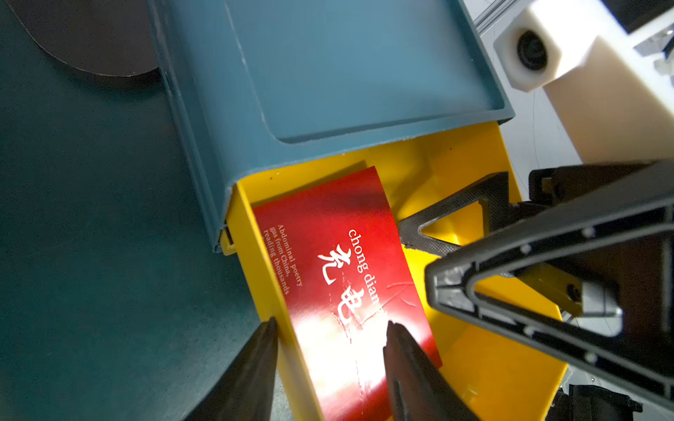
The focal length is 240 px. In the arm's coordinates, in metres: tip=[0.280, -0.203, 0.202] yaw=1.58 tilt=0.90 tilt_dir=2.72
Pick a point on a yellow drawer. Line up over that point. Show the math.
Yellow drawer: at (504, 378)
Where the gripper would land: (308, 328)
Offset right in the picture ≈ 0.158 m
Offset up in the picture ≈ -0.042 m
Picture right, in the arm's axes = (cos(yaw), sin(yaw)) = (cos(1.58), sin(1.58)) = (-0.009, 1.000)
Picture up, in the arm's axes = (-sin(yaw), cos(yaw)) = (-1.000, -0.009)
Move = offset right · picture right + offset up · picture up = 0.158 · (-0.009, 1.000) + (-0.042) · (-1.000, -0.009) = (0.041, 0.158) m
Target = tip + move = (0.280, -0.203) + (0.041, 0.158) = (0.321, -0.045) m
Distance to move = √(0.041² + 0.158²) = 0.163 m
Already lined up (within 0.02 m)? 0.163 ≥ 0.02, so no
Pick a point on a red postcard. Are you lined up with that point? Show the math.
Red postcard: at (328, 230)
Where the gripper would land: (308, 328)
Offset right in the picture ≈ 0.008 m
Offset up in the picture ≈ 0.046 m
Picture right, in the arm's axes = (cos(yaw), sin(yaw)) = (cos(1.58), sin(1.58)) = (-0.009, 1.000)
Picture up, in the arm's axes = (-sin(yaw), cos(yaw)) = (-1.000, -0.009)
Move = offset right · picture right + offset up · picture up = 0.008 · (-0.009, 1.000) + 0.046 · (-1.000, -0.009) = (-0.046, 0.008) m
Target = tip + move = (0.280, -0.203) + (-0.046, 0.008) = (0.234, -0.195) m
Distance to move = √((-0.046)² + 0.008²) = 0.047 m
Lined up (within 0.02 m)? 0.047 ≥ 0.02, so no
